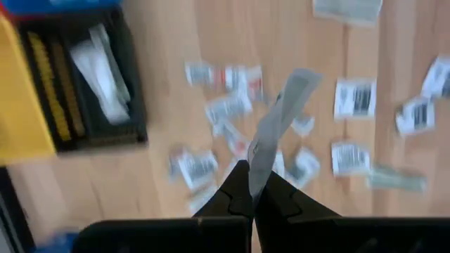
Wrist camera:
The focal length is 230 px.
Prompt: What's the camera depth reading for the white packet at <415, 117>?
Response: Estimated at 12.5 inches.

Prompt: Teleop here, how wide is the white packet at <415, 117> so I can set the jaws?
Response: I'd say 2.1 inches.

